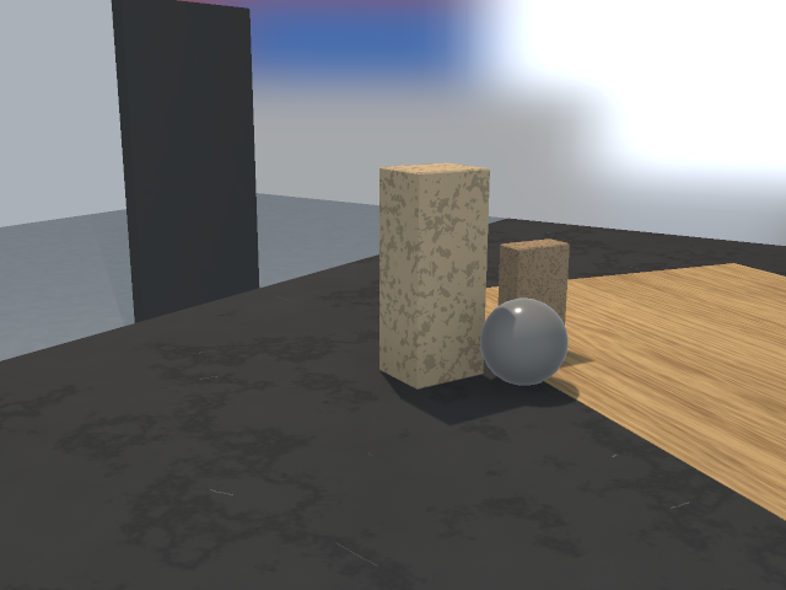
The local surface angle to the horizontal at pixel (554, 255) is 90°.
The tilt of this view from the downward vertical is 76°.
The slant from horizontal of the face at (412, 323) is 90°.
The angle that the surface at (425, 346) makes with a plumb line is 0°.
